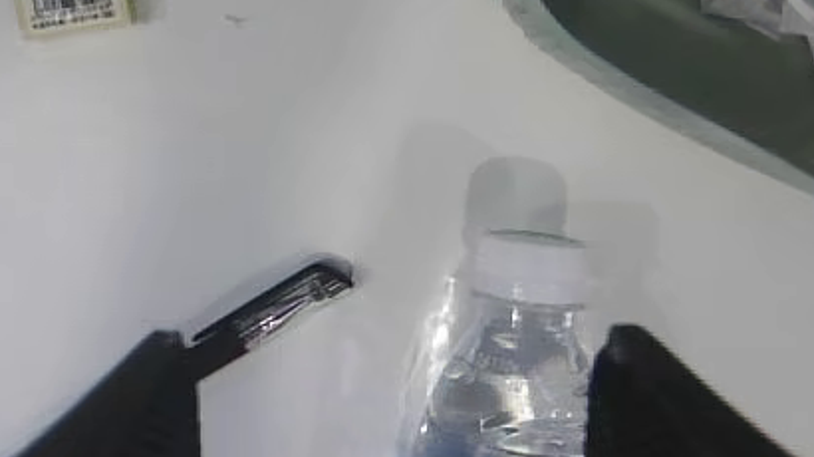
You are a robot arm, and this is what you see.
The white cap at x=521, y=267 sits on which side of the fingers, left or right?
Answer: Right.
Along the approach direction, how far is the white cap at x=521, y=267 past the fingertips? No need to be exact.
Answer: 13 centimeters.
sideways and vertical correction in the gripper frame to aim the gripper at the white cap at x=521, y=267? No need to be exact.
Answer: Right by 4 centimeters, down by 7 centimeters.
